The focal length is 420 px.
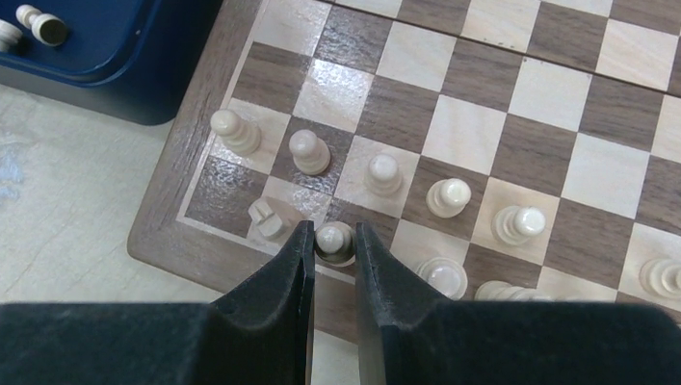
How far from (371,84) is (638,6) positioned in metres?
0.126

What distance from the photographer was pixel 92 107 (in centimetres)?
21.1

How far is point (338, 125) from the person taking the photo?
0.620 feet

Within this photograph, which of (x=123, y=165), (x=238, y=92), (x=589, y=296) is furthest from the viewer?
(x=123, y=165)

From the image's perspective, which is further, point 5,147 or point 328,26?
point 5,147

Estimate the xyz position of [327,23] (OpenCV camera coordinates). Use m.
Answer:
(-0.006, -0.080, 0.198)

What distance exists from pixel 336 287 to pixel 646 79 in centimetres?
16.3

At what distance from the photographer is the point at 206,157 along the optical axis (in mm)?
192

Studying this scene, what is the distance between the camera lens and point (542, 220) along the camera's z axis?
149 millimetres

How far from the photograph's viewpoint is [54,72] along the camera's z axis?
17.0 centimetres

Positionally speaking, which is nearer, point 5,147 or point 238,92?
point 238,92

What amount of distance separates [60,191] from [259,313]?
20.4 centimetres

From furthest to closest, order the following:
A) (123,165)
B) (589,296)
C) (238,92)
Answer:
(123,165) > (238,92) > (589,296)

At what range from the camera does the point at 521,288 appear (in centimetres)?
16.6

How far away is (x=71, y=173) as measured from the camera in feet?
0.735

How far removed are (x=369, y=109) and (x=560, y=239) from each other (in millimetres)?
98

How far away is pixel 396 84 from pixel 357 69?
0.019m

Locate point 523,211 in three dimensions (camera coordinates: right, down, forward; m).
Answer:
(0.066, 0.007, 0.151)

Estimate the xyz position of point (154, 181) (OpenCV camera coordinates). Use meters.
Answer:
(-0.086, -0.005, 0.192)

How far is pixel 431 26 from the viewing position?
0.633 feet

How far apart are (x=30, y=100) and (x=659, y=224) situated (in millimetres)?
320

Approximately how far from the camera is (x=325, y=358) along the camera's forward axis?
0.197 meters

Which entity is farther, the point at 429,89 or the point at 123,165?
the point at 123,165
